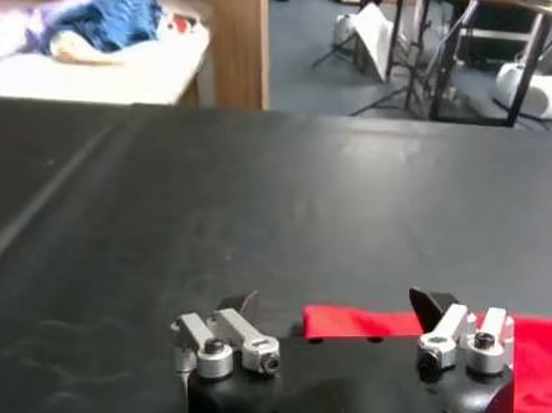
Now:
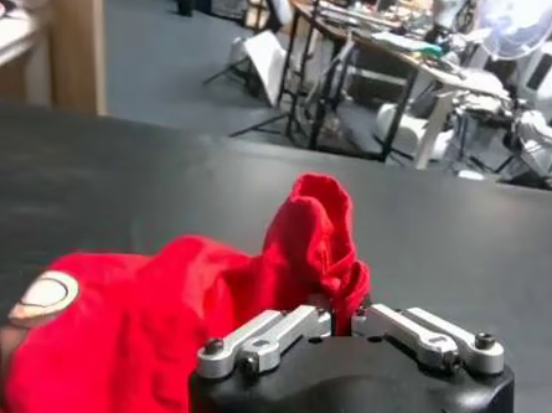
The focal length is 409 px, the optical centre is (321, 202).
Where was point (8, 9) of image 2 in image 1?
[192, 25]
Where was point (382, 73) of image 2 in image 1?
[500, 31]
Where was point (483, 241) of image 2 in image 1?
out of view
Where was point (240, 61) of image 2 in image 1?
[346, 39]
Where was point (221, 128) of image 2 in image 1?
[338, 108]
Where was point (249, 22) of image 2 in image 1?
out of view
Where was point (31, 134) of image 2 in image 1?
[270, 138]
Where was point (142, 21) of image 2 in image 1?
hidden
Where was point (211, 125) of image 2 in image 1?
[328, 107]
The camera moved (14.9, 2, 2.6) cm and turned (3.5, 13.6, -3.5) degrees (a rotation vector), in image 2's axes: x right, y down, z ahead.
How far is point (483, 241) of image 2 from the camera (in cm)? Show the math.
Match in image 1: out of view, so can't triangulate
Estimated depth ≈ 52.9 cm
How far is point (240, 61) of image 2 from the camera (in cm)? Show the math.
Match in image 1: (346, 39)
Lens distortion: small
With the camera's turn undone = (346, 39) rotated by (-3.5, -13.6, 3.5) degrees = (258, 65)
Disparity in x = 258 − 240 = 18 px
Pixels from centre = 258 − 321 = -63 px
Depth = (focal length × move right − pixels from centre × move ahead) / disparity = (409 × 14.9 − (-63) × 2.6) / 18 = (6094.1 − (-163.8)) / 18 = 6257.9 / 18 = 347.7 cm
